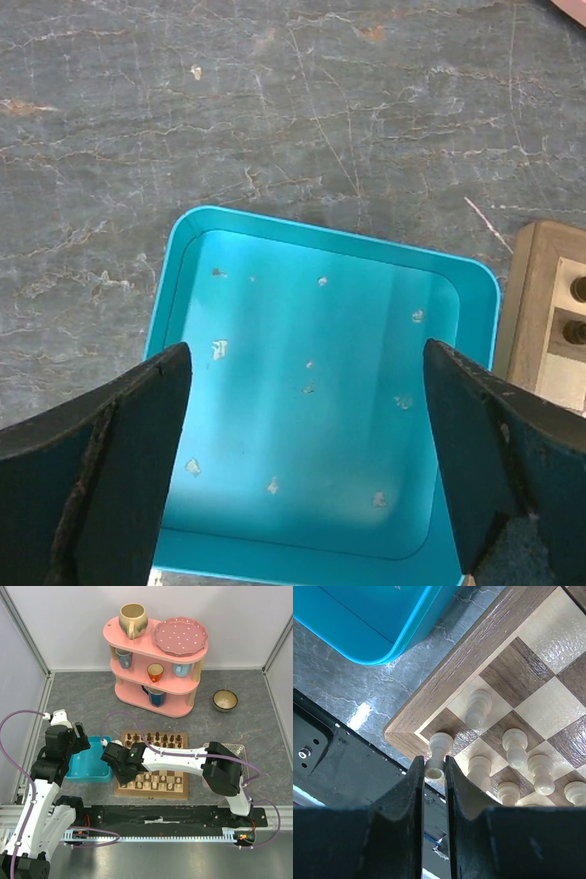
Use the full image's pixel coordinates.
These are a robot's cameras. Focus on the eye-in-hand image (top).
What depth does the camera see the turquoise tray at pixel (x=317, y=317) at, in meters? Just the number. 0.305
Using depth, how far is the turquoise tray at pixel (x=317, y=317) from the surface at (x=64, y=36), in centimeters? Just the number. 24.7
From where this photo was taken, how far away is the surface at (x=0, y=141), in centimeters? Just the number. 30.4
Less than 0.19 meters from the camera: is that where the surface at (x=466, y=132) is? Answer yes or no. no
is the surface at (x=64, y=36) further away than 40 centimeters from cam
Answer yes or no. no
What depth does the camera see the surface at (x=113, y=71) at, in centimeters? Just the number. 31.6
